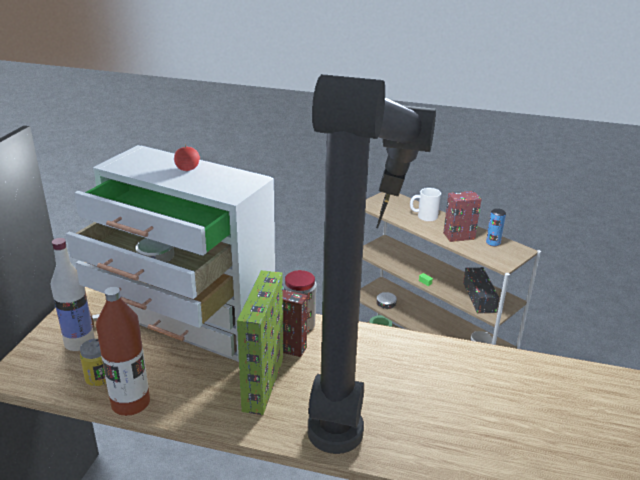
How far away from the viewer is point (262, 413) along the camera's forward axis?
149.9 cm

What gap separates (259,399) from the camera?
4.852 ft

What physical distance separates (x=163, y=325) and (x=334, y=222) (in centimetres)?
74.8

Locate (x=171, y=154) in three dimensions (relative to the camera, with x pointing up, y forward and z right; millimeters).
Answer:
(214, 1661, -372)

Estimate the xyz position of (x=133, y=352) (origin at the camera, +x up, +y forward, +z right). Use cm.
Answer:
(-24.1, 142.0, -40.0)

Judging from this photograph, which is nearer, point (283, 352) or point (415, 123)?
point (415, 123)

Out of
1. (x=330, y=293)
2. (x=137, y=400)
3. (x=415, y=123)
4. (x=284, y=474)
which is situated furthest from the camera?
(x=284, y=474)

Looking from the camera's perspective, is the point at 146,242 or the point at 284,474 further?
the point at 284,474

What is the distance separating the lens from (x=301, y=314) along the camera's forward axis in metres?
1.608

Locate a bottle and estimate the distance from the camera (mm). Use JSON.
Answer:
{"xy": [122, 355], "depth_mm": 1407}

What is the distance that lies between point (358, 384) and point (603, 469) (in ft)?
1.785

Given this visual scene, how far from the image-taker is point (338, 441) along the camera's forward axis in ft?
4.576

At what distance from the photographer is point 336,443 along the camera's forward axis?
139.2 centimetres

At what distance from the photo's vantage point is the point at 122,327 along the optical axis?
4.528ft

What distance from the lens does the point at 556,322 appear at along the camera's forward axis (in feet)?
10.398

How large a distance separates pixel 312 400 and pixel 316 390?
0.022 metres

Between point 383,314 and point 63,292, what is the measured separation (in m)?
1.518

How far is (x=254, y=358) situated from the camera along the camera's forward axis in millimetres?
1421
